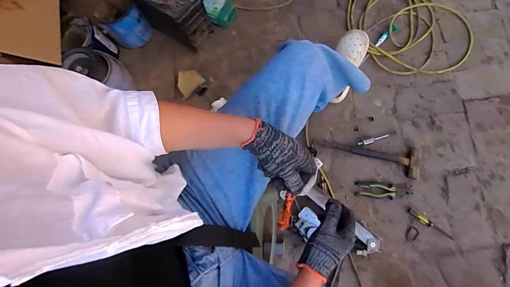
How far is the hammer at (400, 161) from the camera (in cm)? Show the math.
Edges: (312, 141), (418, 176)
Actual span across the line of sight ≈ 37.9 cm
Apparent span = √((418 − 312)² + (176 − 141)²) = 112 px
Focal length ≈ 270 px
Depth = focal length × actual span ÷ apparent span = 270 × 37.9 ÷ 112 = 91.4 cm
